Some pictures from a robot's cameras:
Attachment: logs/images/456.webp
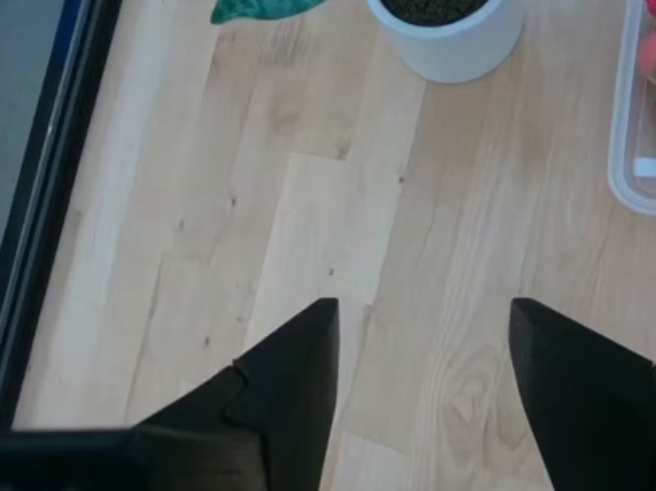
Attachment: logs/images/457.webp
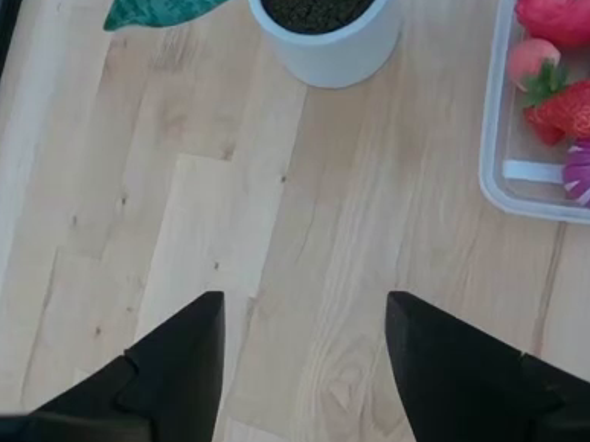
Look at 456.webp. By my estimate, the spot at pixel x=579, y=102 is 32.9 cm from the camera.
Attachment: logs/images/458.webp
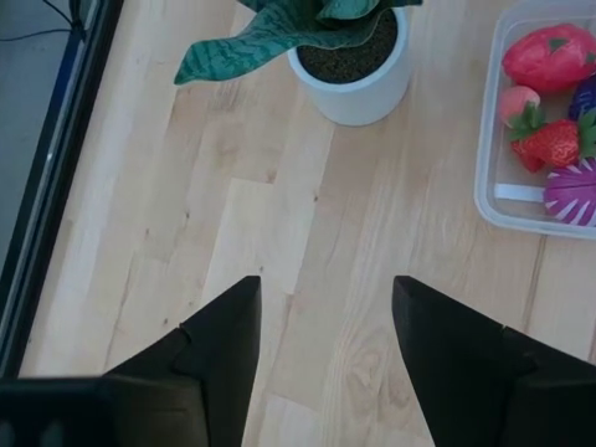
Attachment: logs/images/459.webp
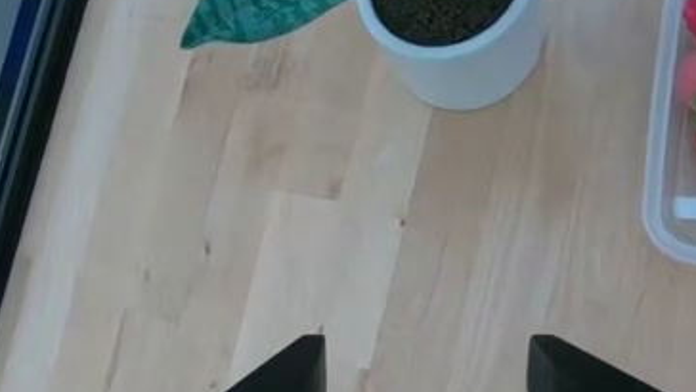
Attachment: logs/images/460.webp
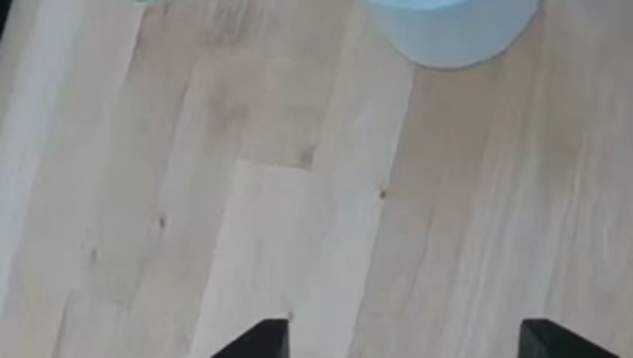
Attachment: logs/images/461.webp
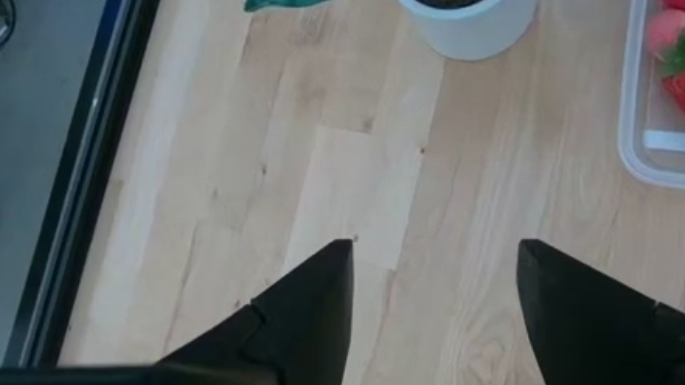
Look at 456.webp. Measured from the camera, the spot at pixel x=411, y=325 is 36.2 cm away.
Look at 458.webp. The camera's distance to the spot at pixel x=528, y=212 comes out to 32.5 cm.
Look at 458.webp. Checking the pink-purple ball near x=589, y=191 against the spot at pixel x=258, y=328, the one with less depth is the spot at pixel x=258, y=328.
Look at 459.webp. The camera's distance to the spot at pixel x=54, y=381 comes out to 44.7 cm.
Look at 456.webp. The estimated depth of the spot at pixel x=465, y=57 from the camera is 32.6 cm.
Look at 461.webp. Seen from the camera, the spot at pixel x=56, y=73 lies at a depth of 187.5 cm.
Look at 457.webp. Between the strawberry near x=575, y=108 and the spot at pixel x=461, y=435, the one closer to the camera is the spot at pixel x=461, y=435.
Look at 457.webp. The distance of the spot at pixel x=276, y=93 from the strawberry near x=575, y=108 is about 20.3 cm.
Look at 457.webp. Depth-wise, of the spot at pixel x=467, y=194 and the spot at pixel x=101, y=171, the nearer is the spot at pixel x=467, y=194.
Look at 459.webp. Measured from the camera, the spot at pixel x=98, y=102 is 49.1 cm away.
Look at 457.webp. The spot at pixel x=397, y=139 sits 36.3 cm from the camera.
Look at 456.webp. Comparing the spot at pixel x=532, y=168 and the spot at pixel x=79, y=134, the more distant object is the spot at pixel x=79, y=134.
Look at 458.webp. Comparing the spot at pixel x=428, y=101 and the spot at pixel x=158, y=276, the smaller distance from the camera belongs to the spot at pixel x=428, y=101.
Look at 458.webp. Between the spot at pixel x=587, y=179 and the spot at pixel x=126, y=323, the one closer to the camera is the spot at pixel x=587, y=179.
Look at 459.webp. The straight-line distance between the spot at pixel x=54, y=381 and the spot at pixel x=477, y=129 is 34.8 cm.
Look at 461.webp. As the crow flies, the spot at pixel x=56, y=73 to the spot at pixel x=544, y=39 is 193.9 cm.
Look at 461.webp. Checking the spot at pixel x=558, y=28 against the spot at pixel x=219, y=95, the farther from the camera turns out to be the spot at pixel x=219, y=95.
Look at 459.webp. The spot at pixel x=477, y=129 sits 38.1 cm from the camera.
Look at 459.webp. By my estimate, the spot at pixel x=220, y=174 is 43.7 cm from the camera.
